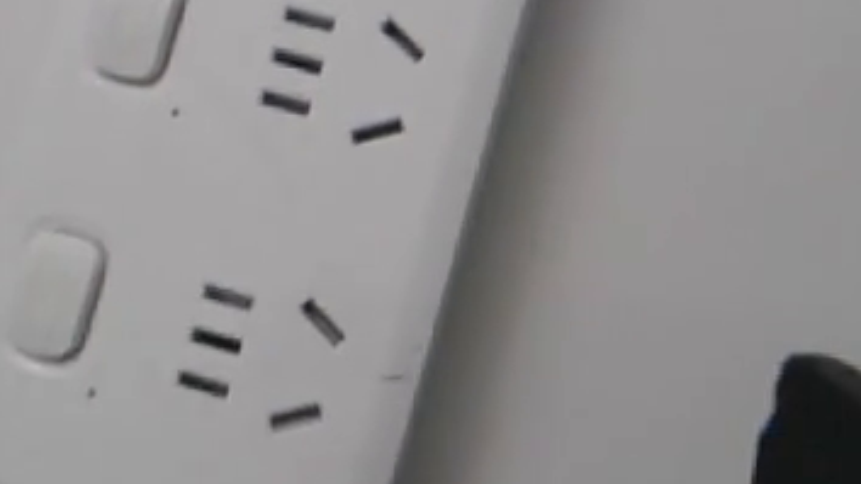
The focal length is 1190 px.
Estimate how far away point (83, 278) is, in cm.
17.2
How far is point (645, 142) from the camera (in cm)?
19.5
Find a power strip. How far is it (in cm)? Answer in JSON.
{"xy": [266, 79], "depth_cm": 17.2}
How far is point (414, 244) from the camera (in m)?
0.167
